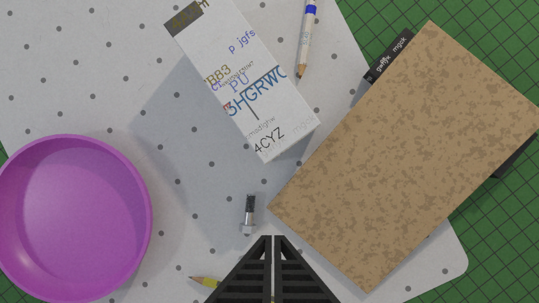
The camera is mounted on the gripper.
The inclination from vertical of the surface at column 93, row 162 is 90°.
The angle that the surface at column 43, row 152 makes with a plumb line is 37°.
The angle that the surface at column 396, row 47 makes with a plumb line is 90°.
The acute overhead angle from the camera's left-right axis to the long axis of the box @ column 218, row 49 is 54°.
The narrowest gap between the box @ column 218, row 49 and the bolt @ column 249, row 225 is 2.8 cm.
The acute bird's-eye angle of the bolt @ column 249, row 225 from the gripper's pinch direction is 85°.
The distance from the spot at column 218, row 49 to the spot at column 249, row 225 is 13.6 cm.
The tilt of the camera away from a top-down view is 4°.
